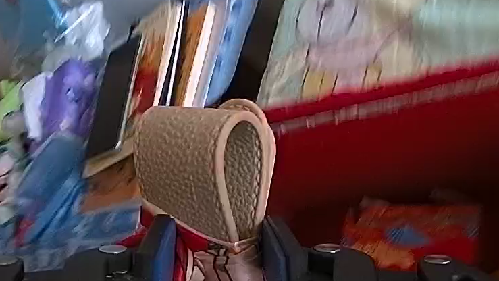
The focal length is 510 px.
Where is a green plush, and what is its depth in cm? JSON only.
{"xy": [7, 124], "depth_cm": 92.0}
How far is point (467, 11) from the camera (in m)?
0.335
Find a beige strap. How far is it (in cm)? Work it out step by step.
Location: (205, 164)
Opposite edges: (204, 108), (204, 235)
Apparent span = 235 - 108 = 127 px
Physical span ≈ 3.6 cm
Depth = focal length * physical span / apparent span = 510 * 3.6 / 127 = 14.5 cm
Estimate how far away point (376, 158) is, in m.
0.230
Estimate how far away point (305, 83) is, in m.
0.430
